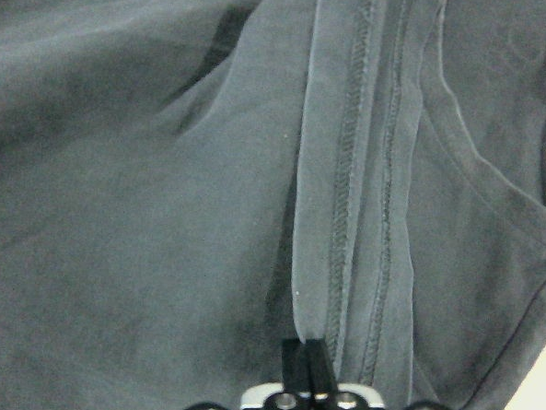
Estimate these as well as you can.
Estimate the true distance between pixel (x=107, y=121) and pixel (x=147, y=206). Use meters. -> Close to 0.041 meters.
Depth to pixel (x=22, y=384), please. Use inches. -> Roughly 6.6 inches.
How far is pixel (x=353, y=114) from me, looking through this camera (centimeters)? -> Estimated at 17.0 centimeters.
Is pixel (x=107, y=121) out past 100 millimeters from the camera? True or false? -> true
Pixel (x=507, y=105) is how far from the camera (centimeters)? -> Close to 21.3 centimeters.
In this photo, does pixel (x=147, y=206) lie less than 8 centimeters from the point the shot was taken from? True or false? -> false
